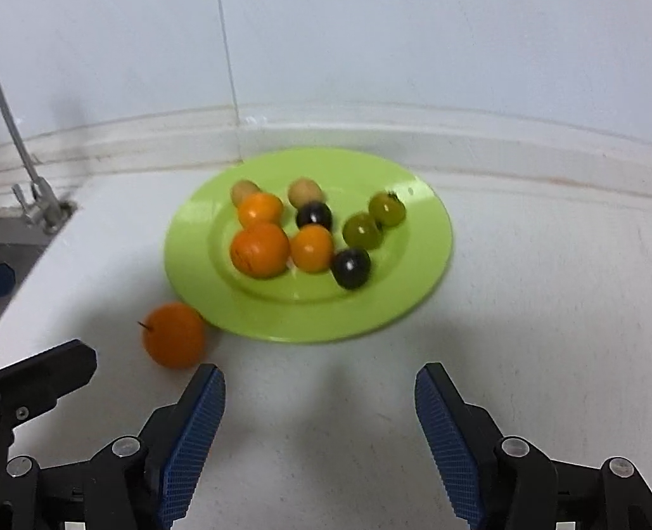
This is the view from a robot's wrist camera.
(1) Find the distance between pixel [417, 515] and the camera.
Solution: ~16.1 cm
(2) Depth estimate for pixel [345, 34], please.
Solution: ~30.0 cm
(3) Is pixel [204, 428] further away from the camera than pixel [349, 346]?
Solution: no
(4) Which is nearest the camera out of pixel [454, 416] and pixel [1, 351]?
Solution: pixel [454, 416]
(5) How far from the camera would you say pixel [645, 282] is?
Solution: ~25.7 cm
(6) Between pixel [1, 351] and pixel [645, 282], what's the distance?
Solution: ~54.7 cm
